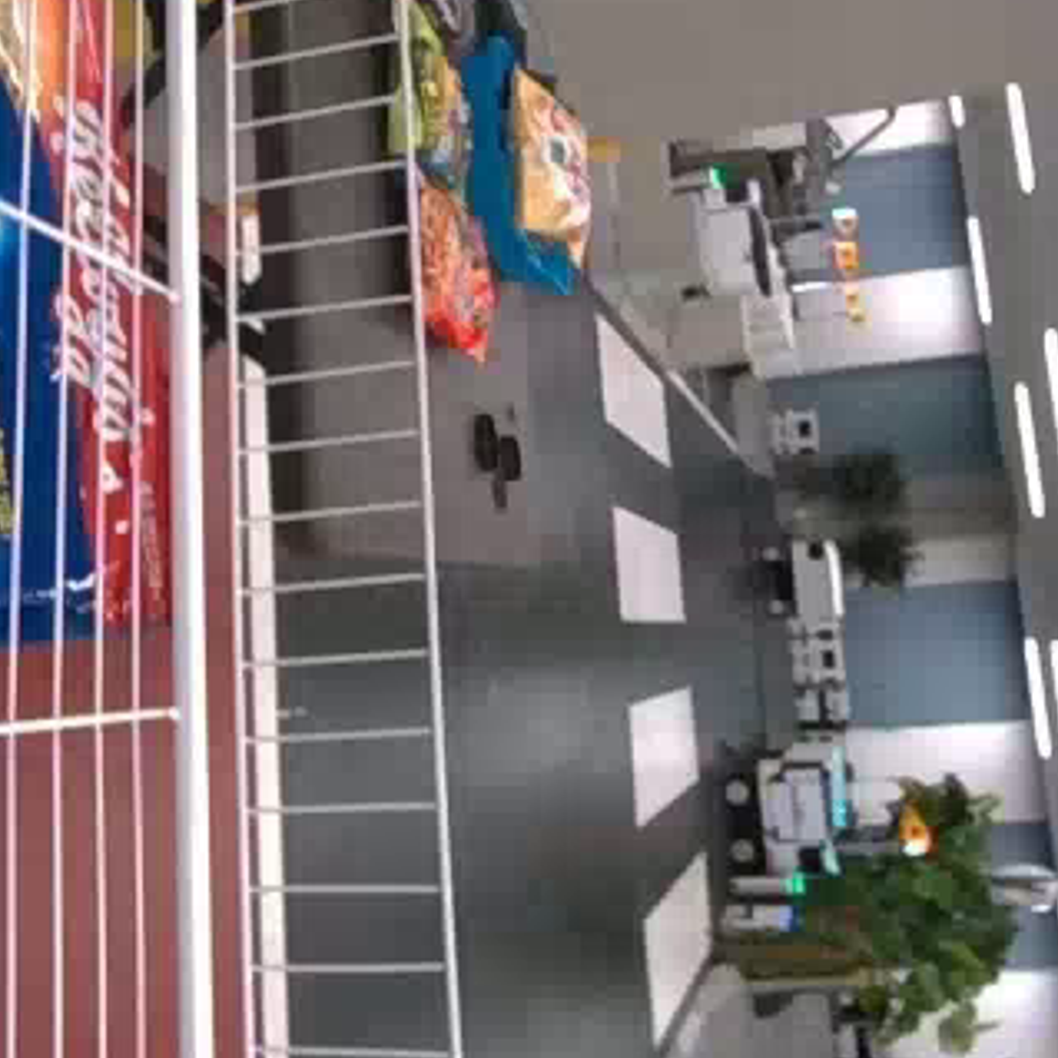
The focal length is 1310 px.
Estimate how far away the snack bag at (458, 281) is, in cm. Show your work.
Actual span ≈ 16.1 cm
Edges: (453, 198), (463, 351)
Apparent span = √((463 − 453)² + (351 − 198)²) = 153 px
Distance from the camera = focal length × actual span ÷ apparent span = 1310 × 16.1 ÷ 153 = 137.8 cm
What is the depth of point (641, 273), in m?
6.29
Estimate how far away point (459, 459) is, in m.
1.45
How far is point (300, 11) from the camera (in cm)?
117.3
